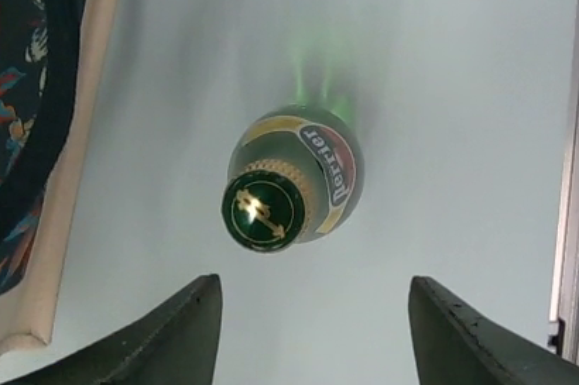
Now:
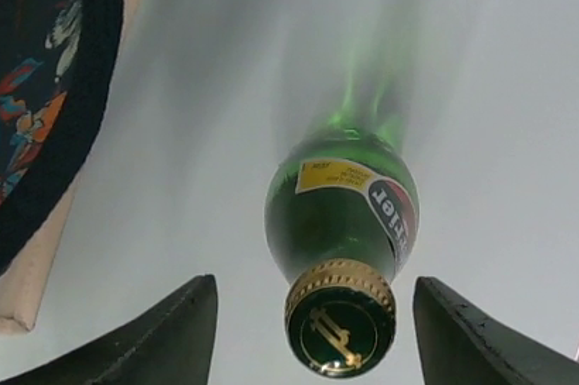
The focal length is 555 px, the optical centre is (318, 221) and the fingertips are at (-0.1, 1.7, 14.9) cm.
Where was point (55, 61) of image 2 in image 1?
[37, 75]
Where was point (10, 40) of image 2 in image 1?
out of view
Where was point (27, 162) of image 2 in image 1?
[17, 167]
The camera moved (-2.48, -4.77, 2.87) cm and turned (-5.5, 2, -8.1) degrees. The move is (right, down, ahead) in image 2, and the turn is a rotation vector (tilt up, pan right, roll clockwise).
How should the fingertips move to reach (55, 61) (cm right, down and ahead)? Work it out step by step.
Match in image 1: (37, 75)
Lens distortion: small
Without the rotation = (37, 75) rotated by (5.5, -2, 8.1) degrees = (31, -29)
Disparity in y = -29 - 61 = -90 px
Pixels from centre = -29 - 221 = -250 px
Depth = (focal length · move down - pixels from centre · move ahead) / disparity = (555 · (-4.77) - (-250) · 2.87) / (-90) = (-2647.35 - (-717.5)) / (-90) = -1929.85 / (-90) = 21.4 cm
Right of the camera ≈ -10.3 cm
Down from the camera ≈ -6.3 cm
From the fingertips = (right, down, depth) - fingertips = (-10.3, -6.3, 21.4) - (-0.1, 1.7, 14.9) = (-10.2, -8.0, 6.5) cm
Between the fingers? no
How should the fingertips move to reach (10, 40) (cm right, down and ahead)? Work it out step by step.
Match in image 1: out of view, so can't triangulate
Estimated depth ≈ 16.8 cm
Right of the camera ≈ -9.5 cm
Down from the camera ≈ -5.6 cm
From the fingertips = (right, down, depth) - fingertips = (-9.5, -5.6, 16.8) - (-0.1, 1.7, 14.9) = (-9.4, -7.3, 1.9) cm
Between the fingers? no
